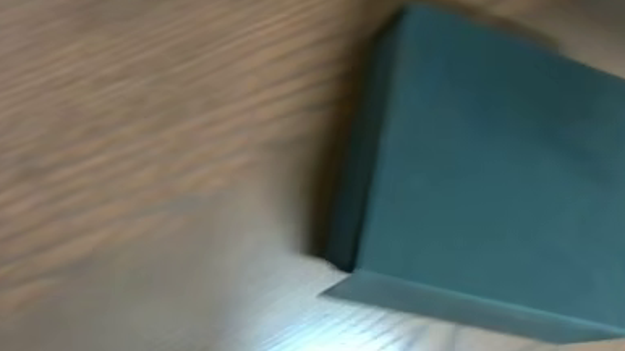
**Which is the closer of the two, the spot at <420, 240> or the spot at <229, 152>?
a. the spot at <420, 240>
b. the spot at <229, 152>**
a.

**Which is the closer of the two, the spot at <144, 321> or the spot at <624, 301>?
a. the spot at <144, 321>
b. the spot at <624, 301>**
b.

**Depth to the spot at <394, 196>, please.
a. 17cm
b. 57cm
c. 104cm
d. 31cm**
d.

